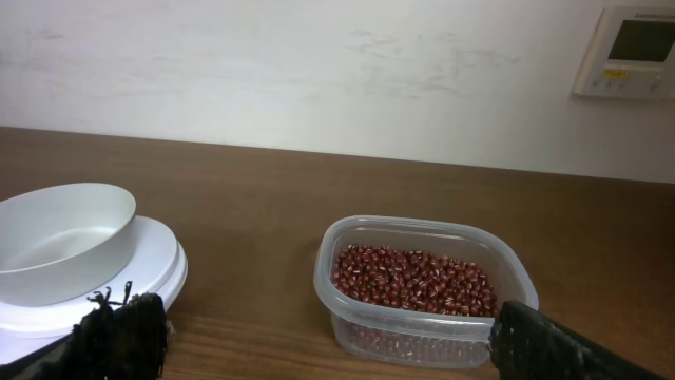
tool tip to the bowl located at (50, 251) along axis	177 mm
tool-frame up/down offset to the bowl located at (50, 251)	Down by 104 mm
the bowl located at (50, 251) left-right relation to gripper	Left
